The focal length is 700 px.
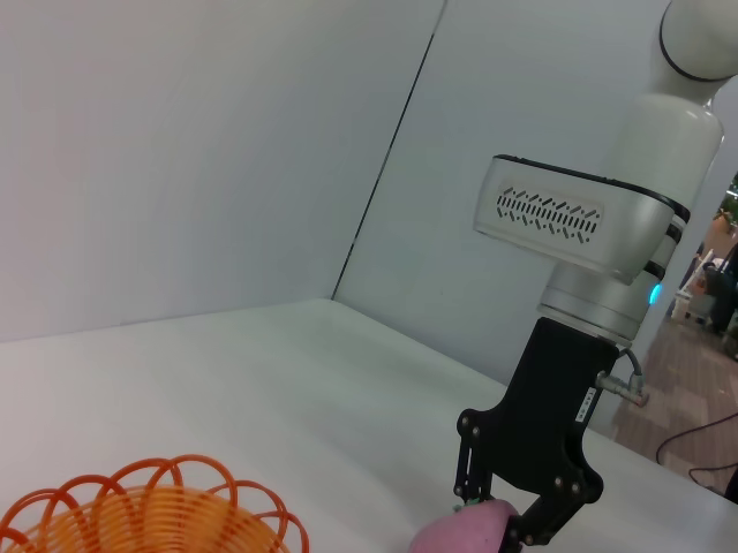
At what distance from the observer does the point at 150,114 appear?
1.761 ft

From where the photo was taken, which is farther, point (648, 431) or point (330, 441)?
point (648, 431)

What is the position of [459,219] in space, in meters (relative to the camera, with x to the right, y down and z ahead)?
(0.125, -0.077, 0.893)

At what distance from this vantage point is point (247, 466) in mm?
461

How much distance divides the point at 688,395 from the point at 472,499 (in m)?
2.962

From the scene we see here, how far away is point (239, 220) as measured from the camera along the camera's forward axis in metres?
0.696

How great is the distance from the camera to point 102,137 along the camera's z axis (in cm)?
50.5

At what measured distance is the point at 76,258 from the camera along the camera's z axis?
1.744 feet

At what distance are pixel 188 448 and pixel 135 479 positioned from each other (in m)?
0.057

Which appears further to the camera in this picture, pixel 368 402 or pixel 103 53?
pixel 368 402

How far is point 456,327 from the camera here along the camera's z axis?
898mm

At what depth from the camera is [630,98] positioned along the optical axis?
0.796 m

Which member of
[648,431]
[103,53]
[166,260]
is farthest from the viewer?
[648,431]

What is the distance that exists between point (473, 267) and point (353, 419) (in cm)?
35.6

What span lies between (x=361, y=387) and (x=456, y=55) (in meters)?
0.461

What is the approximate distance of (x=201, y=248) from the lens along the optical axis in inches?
25.95

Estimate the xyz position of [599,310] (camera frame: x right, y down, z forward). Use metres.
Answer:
(0.127, 0.017, 0.379)

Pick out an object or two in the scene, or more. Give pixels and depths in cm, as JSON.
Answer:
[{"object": "peach", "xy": [466, 535], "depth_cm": 38.6}]
